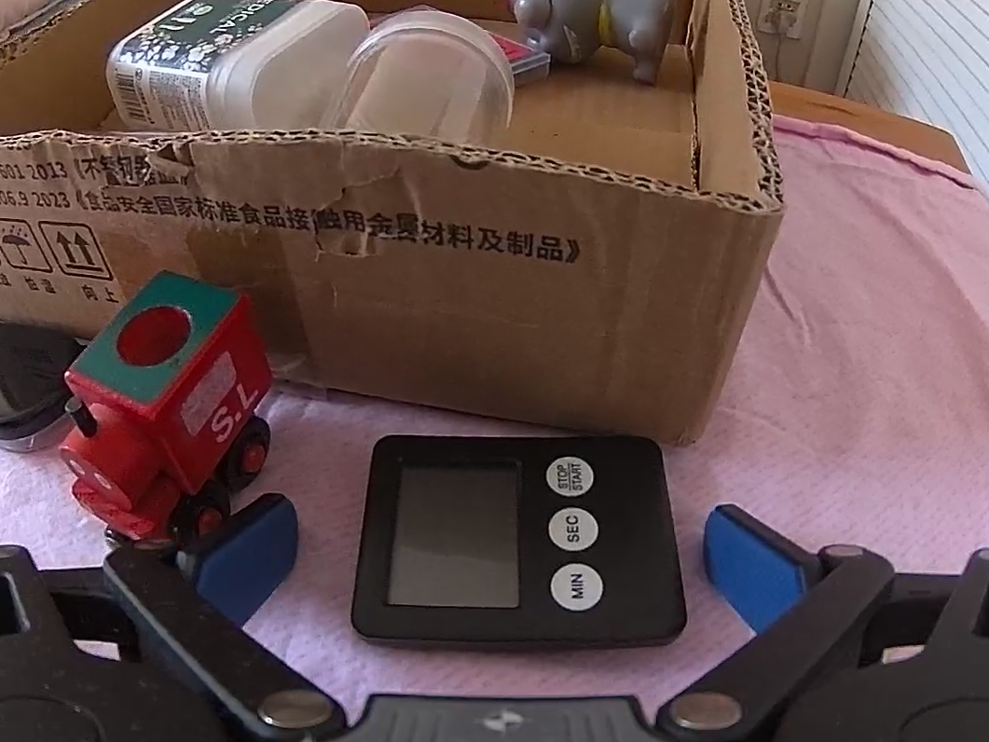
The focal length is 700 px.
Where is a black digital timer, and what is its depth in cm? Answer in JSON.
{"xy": [522, 539], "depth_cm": 14.7}
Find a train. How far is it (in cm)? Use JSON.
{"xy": [172, 408], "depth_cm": 12.4}
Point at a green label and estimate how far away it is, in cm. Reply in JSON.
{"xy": [199, 29], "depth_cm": 21.1}
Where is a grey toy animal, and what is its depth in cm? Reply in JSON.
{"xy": [583, 7], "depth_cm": 25.7}
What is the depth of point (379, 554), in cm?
14.4
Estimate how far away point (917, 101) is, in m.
0.778
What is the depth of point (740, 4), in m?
0.196
